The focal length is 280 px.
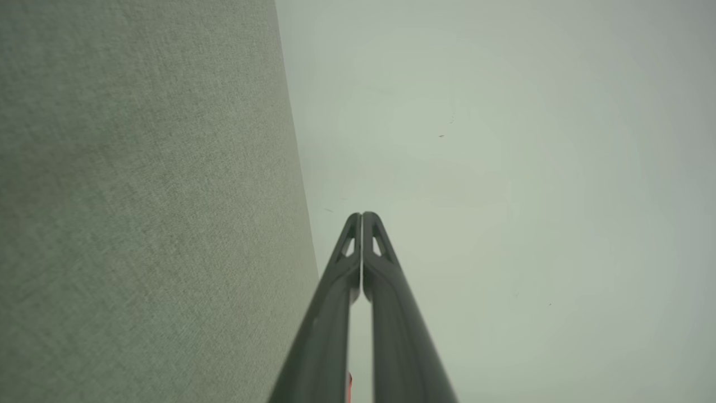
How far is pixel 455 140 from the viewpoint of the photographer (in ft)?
1.813

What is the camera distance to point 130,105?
0.503 ft

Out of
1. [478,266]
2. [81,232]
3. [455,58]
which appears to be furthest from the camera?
[478,266]

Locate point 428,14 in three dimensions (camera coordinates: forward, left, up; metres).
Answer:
(0.463, -0.121, 0.318)

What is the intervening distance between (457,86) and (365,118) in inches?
7.10

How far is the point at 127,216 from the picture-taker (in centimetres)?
14.9

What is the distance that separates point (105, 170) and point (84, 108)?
0.031 metres

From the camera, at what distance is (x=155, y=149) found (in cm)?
16.9

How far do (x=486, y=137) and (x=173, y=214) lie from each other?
54.6 cm

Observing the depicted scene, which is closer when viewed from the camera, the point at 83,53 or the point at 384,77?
the point at 83,53

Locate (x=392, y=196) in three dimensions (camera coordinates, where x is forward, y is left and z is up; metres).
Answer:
(0.609, -0.079, 0.011)

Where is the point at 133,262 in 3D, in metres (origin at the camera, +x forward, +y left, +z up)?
(0.152, 0.130, -0.036)

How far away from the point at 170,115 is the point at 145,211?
0.218ft

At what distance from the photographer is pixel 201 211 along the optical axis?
204 mm

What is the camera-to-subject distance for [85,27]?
5.03 inches

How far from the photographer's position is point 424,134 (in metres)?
0.552

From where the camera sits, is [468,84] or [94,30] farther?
[468,84]

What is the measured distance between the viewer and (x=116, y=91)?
0.145m

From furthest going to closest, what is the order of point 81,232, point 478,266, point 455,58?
point 478,266 > point 455,58 > point 81,232

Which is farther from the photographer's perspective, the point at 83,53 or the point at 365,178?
the point at 365,178

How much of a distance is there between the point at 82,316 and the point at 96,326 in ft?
0.033

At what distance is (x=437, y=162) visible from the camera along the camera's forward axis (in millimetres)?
573

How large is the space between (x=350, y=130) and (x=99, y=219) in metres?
0.463
